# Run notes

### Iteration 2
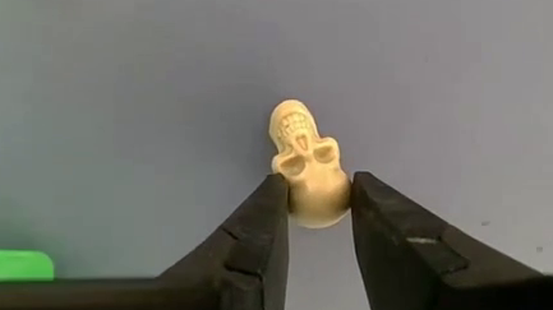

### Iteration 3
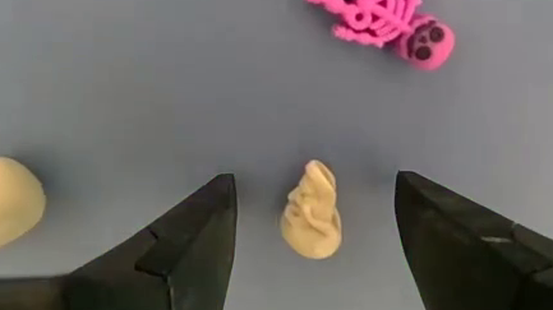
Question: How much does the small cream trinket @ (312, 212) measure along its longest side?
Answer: roughly 2.5 cm


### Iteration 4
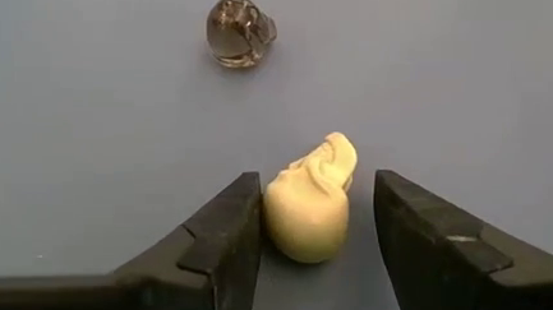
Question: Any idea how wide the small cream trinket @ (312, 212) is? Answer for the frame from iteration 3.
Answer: roughly 1.3 cm

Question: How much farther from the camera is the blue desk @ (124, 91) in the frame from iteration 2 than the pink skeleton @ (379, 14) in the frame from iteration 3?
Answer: 2.1 cm

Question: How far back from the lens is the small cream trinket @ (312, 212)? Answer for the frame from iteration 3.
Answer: roughly 10.2 cm

